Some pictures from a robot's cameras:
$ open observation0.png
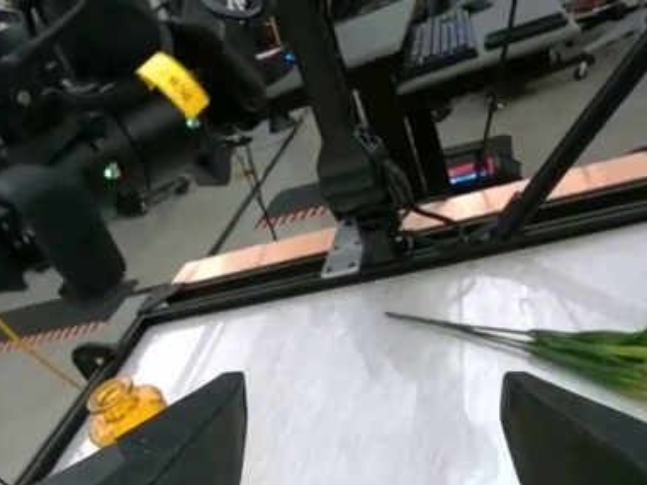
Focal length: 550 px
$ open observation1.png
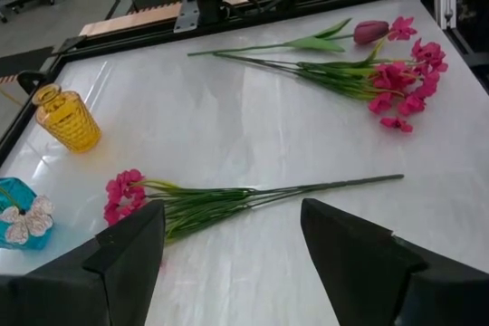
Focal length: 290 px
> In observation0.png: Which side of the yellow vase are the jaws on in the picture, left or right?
Right
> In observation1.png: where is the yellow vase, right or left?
Left
